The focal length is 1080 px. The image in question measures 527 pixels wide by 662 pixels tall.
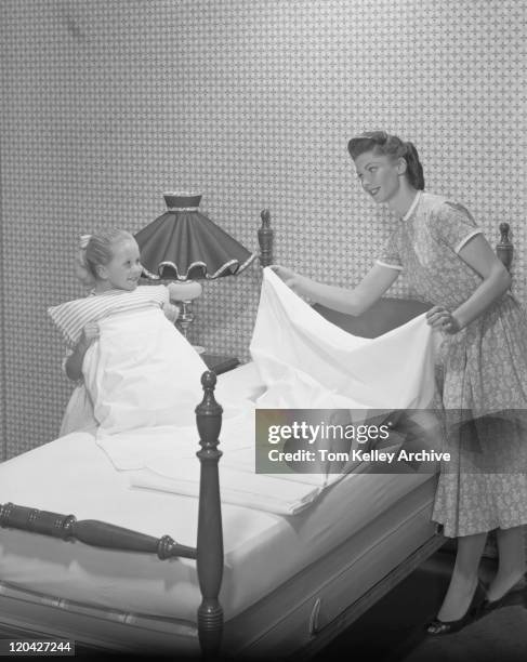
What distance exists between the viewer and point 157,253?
14.3 feet

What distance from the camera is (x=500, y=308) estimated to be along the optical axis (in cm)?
372

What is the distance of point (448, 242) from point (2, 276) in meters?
2.59

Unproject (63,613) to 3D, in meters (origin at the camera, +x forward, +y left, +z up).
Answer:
(2.84, 0.52, -0.74)

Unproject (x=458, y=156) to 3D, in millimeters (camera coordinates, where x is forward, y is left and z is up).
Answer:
(4180, -752, 674)

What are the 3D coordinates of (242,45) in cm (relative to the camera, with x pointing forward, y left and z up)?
(460, 9, 121)

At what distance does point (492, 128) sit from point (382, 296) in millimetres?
803

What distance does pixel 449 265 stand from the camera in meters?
3.66

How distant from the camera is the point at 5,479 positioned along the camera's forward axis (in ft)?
10.6

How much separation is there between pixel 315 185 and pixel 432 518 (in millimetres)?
1507

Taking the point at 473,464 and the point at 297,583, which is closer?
the point at 297,583

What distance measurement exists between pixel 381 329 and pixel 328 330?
40cm

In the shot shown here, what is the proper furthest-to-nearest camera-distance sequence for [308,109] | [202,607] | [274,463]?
[308,109] > [274,463] > [202,607]

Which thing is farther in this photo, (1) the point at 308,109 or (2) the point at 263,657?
(1) the point at 308,109

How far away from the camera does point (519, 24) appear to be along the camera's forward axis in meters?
3.98

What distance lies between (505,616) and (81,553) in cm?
175

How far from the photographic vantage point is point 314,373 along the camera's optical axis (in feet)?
13.3

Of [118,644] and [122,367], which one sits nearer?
[118,644]

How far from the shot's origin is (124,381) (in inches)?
149

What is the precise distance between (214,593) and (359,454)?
101cm

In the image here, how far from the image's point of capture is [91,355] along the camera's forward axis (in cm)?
388

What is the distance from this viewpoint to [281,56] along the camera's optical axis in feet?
14.8

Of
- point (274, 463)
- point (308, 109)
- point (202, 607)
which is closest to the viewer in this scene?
point (202, 607)
